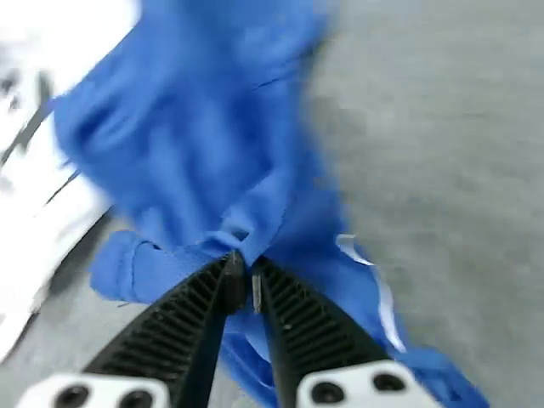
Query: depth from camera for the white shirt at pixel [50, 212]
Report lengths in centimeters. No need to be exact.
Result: Roughly 23 centimeters.
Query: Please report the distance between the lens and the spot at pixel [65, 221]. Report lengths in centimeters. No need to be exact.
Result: Roughly 22 centimeters.
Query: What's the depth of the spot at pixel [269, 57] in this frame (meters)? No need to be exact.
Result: Roughly 0.23 meters.
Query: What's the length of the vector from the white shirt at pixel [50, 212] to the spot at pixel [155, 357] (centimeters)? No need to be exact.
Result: Roughly 17 centimeters.
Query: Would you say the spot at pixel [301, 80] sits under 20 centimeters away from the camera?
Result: No.
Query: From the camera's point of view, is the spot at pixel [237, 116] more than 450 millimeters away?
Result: No.
